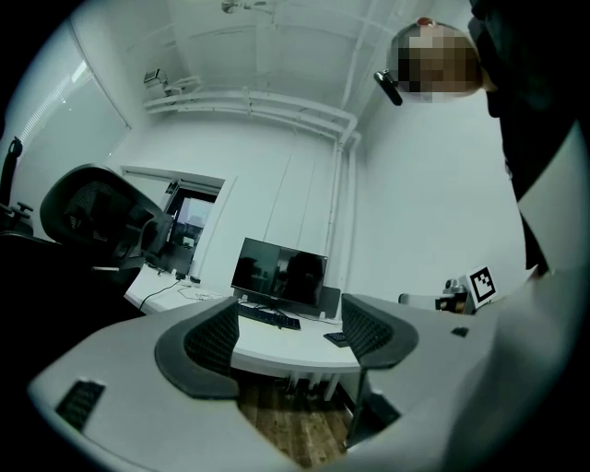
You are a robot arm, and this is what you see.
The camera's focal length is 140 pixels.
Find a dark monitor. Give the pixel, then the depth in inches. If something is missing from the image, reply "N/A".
(280, 275), 36 inches
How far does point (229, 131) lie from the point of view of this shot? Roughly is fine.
60 inches
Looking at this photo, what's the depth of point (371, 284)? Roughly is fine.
43 inches
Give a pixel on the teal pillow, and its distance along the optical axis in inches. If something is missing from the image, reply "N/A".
N/A
